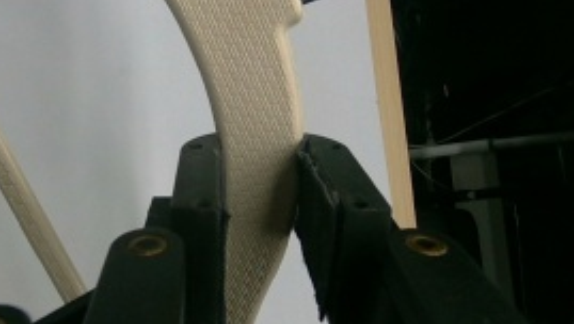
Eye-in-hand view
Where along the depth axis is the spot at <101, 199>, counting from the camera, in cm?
20.8 centimetres.
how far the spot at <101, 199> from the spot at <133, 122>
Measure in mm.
43 millimetres.
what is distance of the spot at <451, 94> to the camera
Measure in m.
1.921 metres.
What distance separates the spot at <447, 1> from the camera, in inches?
77.1 inches.
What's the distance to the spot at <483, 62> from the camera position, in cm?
185.6 centimetres.
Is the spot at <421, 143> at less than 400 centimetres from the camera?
Yes.
